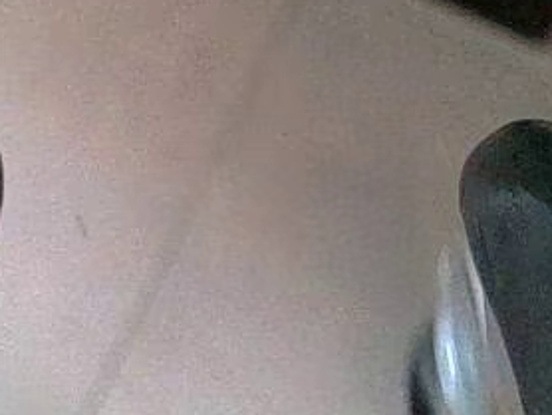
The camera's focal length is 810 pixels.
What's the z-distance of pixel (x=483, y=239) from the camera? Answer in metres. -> 0.104 m.
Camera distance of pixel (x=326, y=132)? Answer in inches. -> 22.7 in.
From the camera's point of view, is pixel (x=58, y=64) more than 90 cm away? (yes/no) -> No.
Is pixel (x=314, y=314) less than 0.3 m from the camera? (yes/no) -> No.
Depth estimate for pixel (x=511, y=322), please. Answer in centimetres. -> 9.9 cm.
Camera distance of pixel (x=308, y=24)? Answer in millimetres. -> 575 mm.
